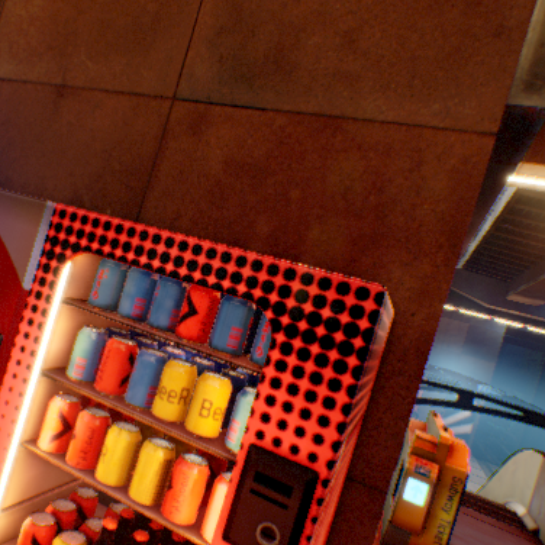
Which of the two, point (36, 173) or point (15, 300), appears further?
point (36, 173)

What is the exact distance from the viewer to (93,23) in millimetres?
2660

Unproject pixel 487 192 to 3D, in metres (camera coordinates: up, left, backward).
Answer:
(0.54, -1.42, -3.45)

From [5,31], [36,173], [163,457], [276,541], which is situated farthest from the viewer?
[5,31]

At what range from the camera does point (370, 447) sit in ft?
6.39

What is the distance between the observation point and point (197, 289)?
1499 millimetres

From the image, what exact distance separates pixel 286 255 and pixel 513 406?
20265 mm

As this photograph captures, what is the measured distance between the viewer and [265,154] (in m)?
2.26

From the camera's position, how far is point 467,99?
2066 mm

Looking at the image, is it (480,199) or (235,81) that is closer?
(235,81)

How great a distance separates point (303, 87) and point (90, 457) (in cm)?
184

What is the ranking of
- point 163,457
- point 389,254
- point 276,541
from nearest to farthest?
point 276,541 < point 163,457 < point 389,254

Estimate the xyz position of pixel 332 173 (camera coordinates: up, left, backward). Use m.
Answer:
(0.44, -0.25, -2.16)

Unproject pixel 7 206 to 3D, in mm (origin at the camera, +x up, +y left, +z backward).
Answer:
(239, 958, -1555)

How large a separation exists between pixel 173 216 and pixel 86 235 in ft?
2.94

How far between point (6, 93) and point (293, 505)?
9.66 ft

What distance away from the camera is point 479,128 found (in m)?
2.04

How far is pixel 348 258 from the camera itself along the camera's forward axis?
2.09 meters

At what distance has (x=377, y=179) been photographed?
6.91 ft

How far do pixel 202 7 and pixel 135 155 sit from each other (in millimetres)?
846

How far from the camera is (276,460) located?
1.19 meters

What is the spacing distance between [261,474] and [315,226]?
122 centimetres
